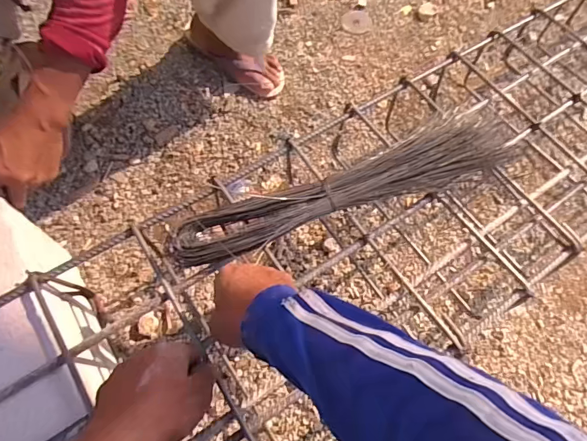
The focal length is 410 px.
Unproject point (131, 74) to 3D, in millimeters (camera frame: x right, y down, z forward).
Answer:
(-346, -313, 872)

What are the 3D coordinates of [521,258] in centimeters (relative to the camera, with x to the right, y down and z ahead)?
(42.2, 7.0, 75.2)

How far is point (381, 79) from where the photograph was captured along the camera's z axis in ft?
3.026

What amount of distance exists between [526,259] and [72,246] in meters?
0.806

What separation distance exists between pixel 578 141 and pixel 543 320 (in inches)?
16.97

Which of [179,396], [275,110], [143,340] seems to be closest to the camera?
[179,396]

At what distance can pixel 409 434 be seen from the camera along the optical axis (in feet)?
0.774

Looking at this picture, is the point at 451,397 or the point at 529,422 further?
the point at 451,397

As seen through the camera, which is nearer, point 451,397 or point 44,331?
point 451,397

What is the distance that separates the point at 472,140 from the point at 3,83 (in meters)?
0.668

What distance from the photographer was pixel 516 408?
208 mm

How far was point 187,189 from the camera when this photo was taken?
76.3 centimetres

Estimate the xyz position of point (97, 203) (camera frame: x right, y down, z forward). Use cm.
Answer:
(-35.6, -3.1, 73.9)

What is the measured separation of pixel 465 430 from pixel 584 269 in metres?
0.697

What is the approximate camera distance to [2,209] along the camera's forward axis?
0.500 metres

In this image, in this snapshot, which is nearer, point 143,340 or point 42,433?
point 42,433

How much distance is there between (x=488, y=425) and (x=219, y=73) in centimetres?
83.9

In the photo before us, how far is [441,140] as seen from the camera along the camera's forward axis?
1.751ft

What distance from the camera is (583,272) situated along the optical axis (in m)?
0.745

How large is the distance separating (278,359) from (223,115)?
64.0 centimetres

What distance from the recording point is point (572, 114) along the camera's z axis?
0.872m

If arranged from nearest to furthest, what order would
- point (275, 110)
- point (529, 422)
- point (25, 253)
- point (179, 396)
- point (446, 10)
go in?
point (529, 422), point (179, 396), point (25, 253), point (275, 110), point (446, 10)

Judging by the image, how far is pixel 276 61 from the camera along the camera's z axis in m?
0.881
